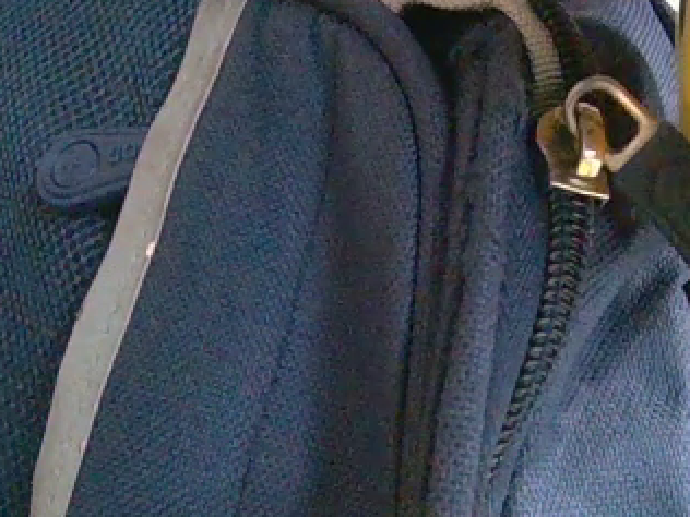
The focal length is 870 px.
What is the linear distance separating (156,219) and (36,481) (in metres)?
0.038

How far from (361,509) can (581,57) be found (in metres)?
0.061

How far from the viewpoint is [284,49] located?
0.411 ft

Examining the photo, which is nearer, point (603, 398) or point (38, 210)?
point (603, 398)

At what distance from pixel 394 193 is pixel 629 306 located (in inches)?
1.36

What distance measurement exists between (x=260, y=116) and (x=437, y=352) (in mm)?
49

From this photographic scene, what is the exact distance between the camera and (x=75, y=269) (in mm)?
125

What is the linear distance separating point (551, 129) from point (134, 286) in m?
0.059

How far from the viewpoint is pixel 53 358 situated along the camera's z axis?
122 millimetres

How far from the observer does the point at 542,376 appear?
9.5 centimetres

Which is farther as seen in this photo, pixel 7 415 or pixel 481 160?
pixel 7 415

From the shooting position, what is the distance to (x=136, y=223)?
0.123 m

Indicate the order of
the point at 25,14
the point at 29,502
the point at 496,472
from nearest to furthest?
1. the point at 496,472
2. the point at 29,502
3. the point at 25,14

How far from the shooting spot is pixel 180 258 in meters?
0.120

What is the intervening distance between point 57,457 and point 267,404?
0.094 feet

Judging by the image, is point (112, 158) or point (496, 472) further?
point (112, 158)

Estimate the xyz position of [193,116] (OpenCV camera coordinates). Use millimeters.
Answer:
(-22, -20, 126)

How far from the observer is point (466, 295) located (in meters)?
0.091

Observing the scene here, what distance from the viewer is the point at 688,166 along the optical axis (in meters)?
0.098

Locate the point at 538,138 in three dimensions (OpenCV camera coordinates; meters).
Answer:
(0.023, -0.014, 0.103)

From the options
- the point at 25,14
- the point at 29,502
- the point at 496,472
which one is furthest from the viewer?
the point at 25,14

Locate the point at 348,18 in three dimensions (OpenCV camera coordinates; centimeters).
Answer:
(0.1, -3.3, 12.1)

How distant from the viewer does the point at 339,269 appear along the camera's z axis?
0.362ft
